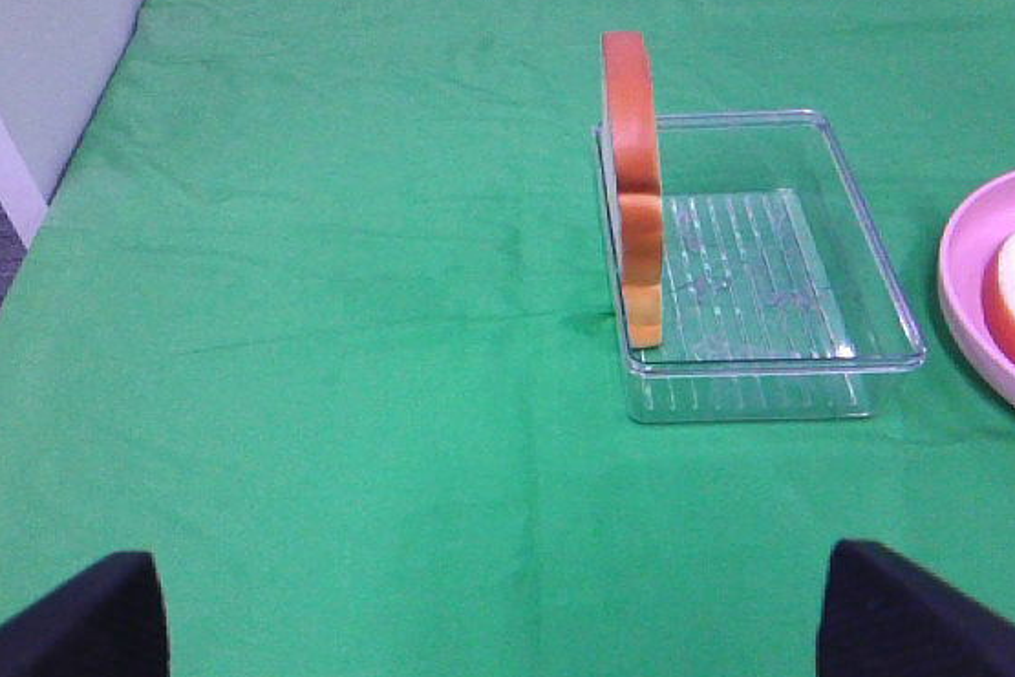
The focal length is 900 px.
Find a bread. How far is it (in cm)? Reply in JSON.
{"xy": [630, 105], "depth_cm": 39.8}
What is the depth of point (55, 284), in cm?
52.3
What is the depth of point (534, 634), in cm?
37.7
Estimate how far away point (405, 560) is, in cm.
40.1
